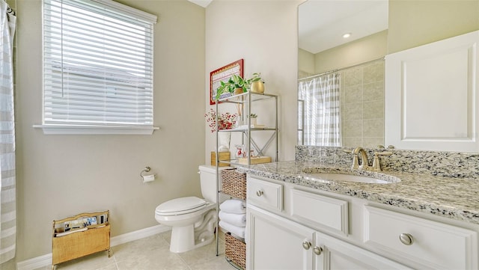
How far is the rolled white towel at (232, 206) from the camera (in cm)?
172.7
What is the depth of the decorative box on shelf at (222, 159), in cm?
228.9
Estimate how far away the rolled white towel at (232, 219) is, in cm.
170.8
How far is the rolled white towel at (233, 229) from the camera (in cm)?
172.9
